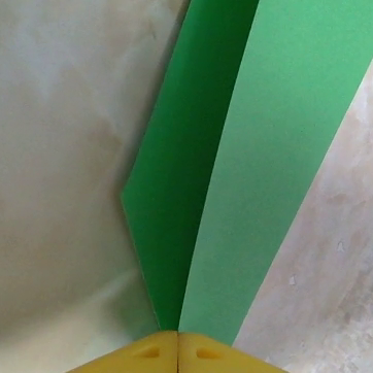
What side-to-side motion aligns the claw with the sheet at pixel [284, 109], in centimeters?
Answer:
It's 3.3 centimeters right.
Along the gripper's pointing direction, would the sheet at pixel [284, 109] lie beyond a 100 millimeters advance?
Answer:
no
